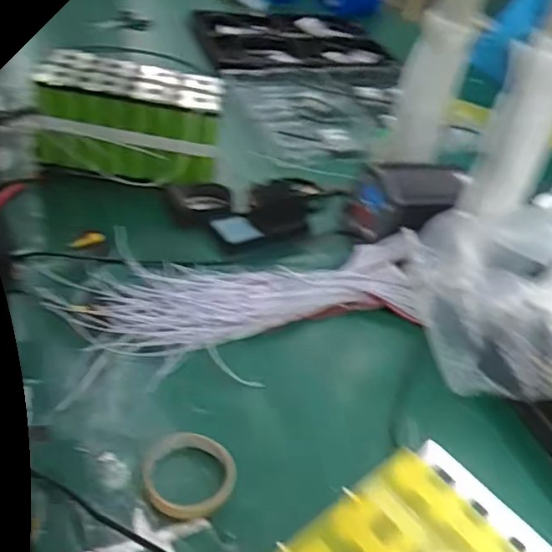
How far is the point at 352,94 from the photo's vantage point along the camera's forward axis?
1300 millimetres

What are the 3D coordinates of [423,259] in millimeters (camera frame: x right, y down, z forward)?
(178, -20, 735)

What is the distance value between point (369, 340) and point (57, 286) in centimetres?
39.4

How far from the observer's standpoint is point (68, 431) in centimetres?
60.4

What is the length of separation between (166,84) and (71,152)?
17.0 cm

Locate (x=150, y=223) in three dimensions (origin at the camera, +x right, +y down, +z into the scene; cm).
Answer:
(-17.9, -7.5, 87.3)

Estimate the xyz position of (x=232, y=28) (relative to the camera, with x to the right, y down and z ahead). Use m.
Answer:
(-0.099, -0.567, 1.402)

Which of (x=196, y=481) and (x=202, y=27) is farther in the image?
(x=202, y=27)

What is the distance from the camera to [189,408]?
65.1 cm

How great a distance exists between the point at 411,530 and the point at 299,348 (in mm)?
330

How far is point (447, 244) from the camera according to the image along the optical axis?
73.9 cm

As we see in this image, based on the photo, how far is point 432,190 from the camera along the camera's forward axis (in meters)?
0.924

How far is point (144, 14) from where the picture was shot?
4.391 feet

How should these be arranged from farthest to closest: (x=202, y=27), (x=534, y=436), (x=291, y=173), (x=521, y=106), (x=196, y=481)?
(x=202, y=27), (x=291, y=173), (x=521, y=106), (x=534, y=436), (x=196, y=481)

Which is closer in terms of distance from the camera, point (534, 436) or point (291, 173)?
point (534, 436)

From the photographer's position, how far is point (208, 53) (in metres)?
1.351

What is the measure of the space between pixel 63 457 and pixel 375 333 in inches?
16.08

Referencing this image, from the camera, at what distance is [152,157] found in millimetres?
849

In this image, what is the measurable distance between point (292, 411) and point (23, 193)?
498 mm

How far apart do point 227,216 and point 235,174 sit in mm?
194

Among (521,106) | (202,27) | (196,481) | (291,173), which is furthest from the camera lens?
(202,27)

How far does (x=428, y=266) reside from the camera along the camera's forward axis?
0.738 meters

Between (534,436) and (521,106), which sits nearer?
(534,436)
